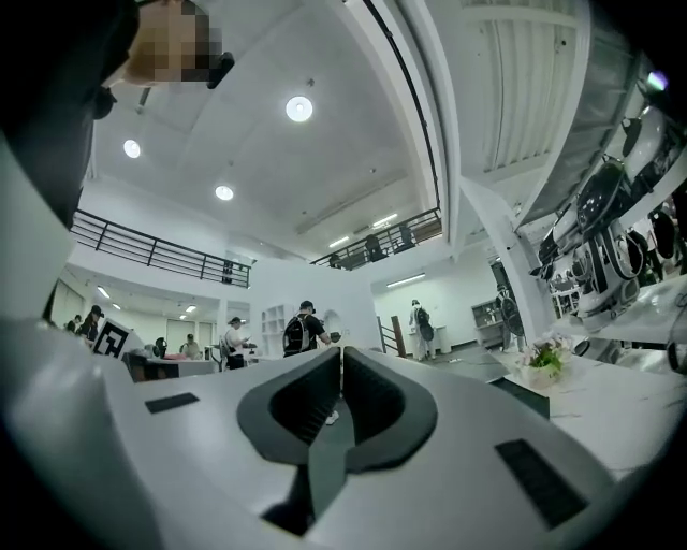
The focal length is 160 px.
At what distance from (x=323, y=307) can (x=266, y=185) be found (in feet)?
13.654

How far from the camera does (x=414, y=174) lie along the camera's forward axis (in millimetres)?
4788

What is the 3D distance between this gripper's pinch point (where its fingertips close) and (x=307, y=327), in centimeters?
190.5

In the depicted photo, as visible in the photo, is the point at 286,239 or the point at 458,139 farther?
the point at 286,239

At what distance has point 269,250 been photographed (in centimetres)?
655.3

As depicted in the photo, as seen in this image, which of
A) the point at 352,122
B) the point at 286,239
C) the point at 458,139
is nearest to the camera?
the point at 458,139

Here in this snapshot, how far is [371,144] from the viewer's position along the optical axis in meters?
3.900

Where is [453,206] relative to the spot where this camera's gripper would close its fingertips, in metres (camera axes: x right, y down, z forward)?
(1.597, -0.975, 1.875)

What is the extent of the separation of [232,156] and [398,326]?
6084mm

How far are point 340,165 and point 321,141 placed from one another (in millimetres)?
998

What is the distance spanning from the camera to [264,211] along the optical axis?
5266mm

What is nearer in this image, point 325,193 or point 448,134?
point 448,134

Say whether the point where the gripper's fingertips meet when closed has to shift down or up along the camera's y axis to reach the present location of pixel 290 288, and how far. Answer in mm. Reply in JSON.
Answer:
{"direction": "down", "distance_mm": 343}

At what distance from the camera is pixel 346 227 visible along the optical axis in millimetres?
7056

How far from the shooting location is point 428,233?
3.853m

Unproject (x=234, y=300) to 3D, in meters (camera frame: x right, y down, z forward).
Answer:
(-3.230, 0.873, 4.324)

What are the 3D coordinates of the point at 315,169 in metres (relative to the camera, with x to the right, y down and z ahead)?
(-0.822, -3.061, 4.392)

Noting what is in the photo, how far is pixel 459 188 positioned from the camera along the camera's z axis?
4.873 feet

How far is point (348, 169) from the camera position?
4615 mm

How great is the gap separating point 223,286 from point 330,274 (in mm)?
3494

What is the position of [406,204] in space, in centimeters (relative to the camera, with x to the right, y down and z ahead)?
(267.7, -279.1, 629.9)

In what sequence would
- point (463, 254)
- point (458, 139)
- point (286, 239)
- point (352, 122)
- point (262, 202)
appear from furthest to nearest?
point (286, 239)
point (262, 202)
point (463, 254)
point (352, 122)
point (458, 139)

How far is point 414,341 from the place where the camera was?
12.985 ft

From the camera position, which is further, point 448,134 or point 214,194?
point 214,194

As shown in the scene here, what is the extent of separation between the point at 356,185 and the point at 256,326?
17.731 ft

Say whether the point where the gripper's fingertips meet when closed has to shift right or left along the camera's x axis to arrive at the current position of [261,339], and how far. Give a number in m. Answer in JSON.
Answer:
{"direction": "left", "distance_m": 2.012}

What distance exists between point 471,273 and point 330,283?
382.8 cm
